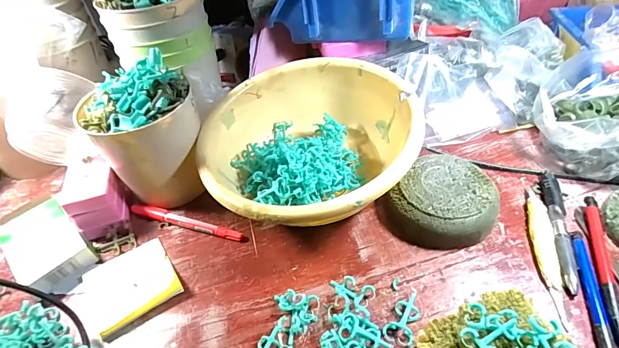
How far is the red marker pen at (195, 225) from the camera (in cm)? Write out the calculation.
Edge pixels: (131, 206), (243, 239)
Physical span parallel to the image plane: about 12.9 cm
Span in the image = sqrt((243 - 131)^2 + (239 - 206)^2) = 117 px
Focal length: about 360 px
Depth = focal length * physical span / span in the image = 360 * 12.9 / 117 = 39.7 cm
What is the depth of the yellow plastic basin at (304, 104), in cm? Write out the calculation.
Edge pixels: (197, 141), (422, 141)
Physical span parallel to the image plane: about 24.7 cm
Span in the image = 422 - 197 = 225 px
Depth = focal length * physical span / span in the image = 360 * 24.7 / 225 = 39.5 cm
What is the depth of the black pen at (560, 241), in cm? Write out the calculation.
Edge pixels: (546, 171), (576, 295)
Physical span parallel to the image plane: about 12.3 cm
Span in the image = sqrt((576 - 546)^2 + (295 - 171)^2) = 128 px
Depth = focal length * physical span / span in the image = 360 * 12.3 / 128 = 34.6 cm
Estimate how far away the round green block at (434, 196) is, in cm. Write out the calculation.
Edge pixels: (382, 202), (500, 202)
Physical span parallel to the image plane: about 11.9 cm
Span in the image = 500 - 382 = 118 px
Depth = focal length * physical span / span in the image = 360 * 11.9 / 118 = 36.3 cm
